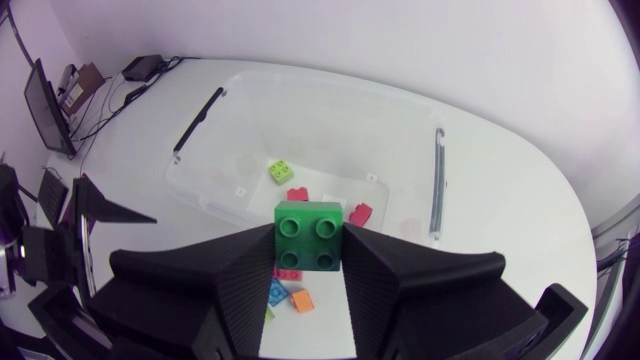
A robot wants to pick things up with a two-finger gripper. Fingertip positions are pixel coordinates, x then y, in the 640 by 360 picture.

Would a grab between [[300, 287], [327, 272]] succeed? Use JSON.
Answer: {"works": false, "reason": "finger_hits_object"}

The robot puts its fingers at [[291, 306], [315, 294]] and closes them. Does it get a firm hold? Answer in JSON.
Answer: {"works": true}

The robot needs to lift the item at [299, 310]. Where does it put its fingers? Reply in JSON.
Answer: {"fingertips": [[289, 306], [318, 295]]}

